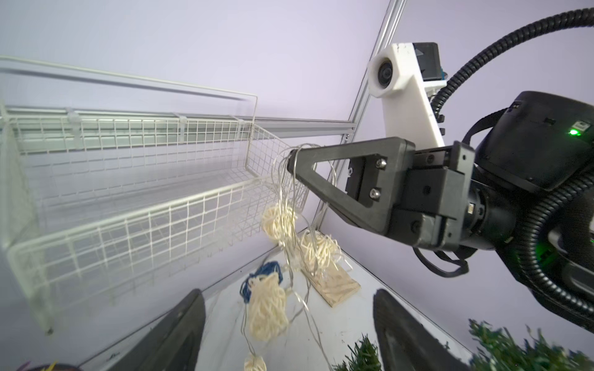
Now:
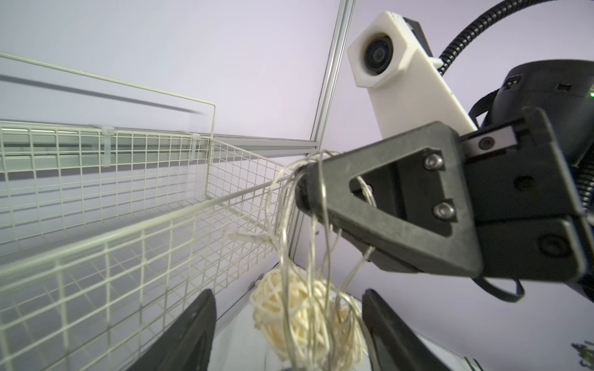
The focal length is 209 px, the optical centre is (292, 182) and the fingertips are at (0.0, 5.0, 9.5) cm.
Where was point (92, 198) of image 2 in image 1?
[172, 162]
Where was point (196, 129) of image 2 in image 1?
[242, 113]
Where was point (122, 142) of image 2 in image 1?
[191, 126]
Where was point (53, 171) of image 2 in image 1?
[152, 145]
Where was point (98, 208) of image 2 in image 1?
[175, 168]
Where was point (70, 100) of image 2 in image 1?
[158, 95]
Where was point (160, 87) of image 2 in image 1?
[217, 87]
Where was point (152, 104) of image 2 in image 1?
[211, 95]
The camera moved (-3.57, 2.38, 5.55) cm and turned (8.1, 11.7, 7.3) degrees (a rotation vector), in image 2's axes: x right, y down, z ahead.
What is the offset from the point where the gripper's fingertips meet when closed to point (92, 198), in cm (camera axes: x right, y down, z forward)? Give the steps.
In image 1: (172, 162)
Lens distortion: small, but non-square pixels can throw off triangulation
Estimated depth ≈ 20.4 cm
Right of the camera = (x − centre x) × depth ÷ focal length = (92 − 292) × 20.4 ÷ 209 = -19.5 cm
Down from the camera = (y − centre y) × depth ÷ focal length = (198 − 182) × 20.4 ÷ 209 = 1.6 cm
Offset = (right, down, depth) − fingertips = (-19.5, 1.6, 20.4) − (0.0, 5.0, 9.5) = (-19.5, -3.4, 10.9) cm
If I closed now, would that point be between the fingertips? no
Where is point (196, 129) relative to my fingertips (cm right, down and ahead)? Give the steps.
In image 1: (242, 113)
Lens distortion: small, but non-square pixels can throw off triangulation
Estimated depth ≈ 28.4 cm
Right of the camera ≈ -13.1 cm
Down from the camera ≈ -6.7 cm
Offset = (right, down, depth) − fingertips = (-13.1, -6.7, 28.4) − (0.0, 5.0, 9.5) = (-13.1, -11.7, 18.9) cm
If I closed now, would that point be between the fingertips? no
